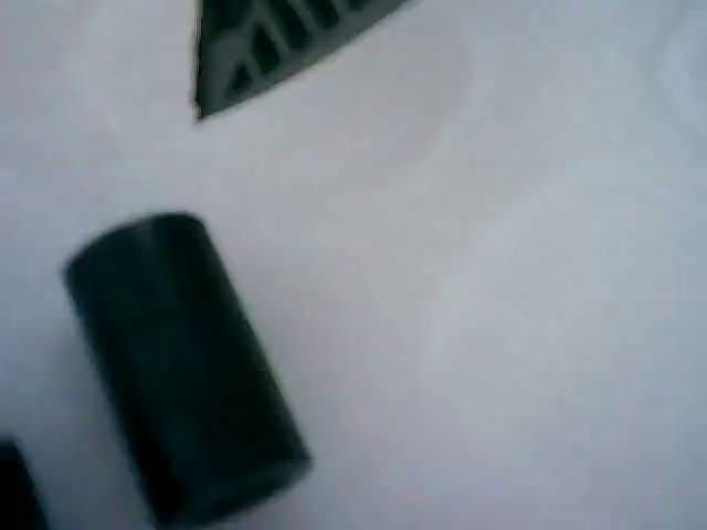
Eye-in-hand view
In this picture, how far from the camera is the spot at (x=628, y=114)? Measure in centimetres. Roughly is fine. Don't use digits.
Fourteen centimetres
In this picture, how far from the camera is the spot at (x=570, y=122)? Measure in centimetres. Roughly is fine. Don't use digits.
Fifteen centimetres
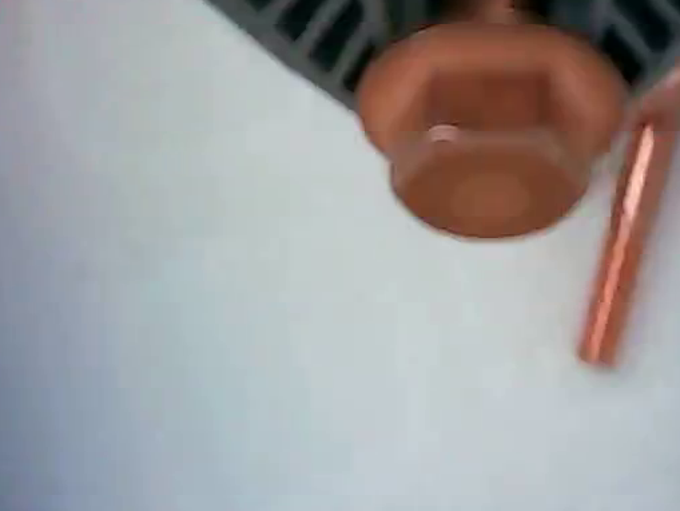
In this picture, how far from the camera is the spot at (x=32, y=193)? Measure in centimetres. Roughly is fine. Don't use digits.
Twenty-eight centimetres
In this picture, how far from the camera is the spot at (x=327, y=110)? Measure in centimetres. Roughly is fine. Don't use digits.
Twenty-seven centimetres
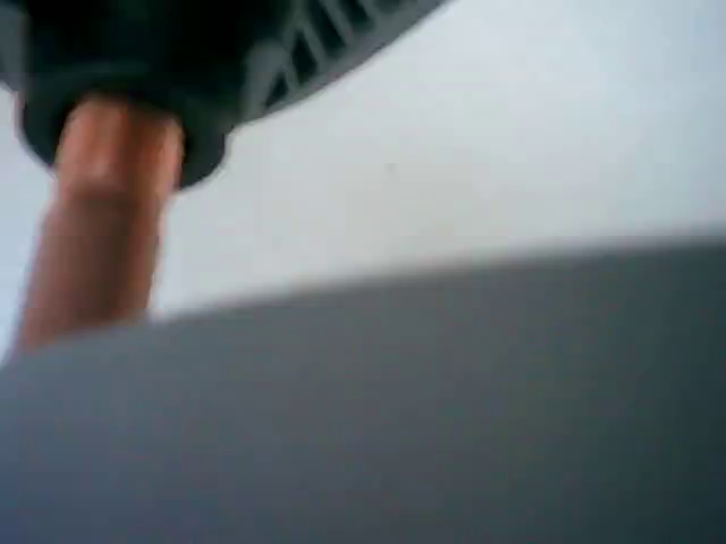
In this picture, how far from the camera is the spot at (x=674, y=188)? Measure in centimetres. Roughly is fine. Don't use digits.
Thirty centimetres
In this picture, how far from the camera is the spot at (x=664, y=168)? Measure in centimetres. Roughly is fine. Don't use digits.
Thirty-one centimetres
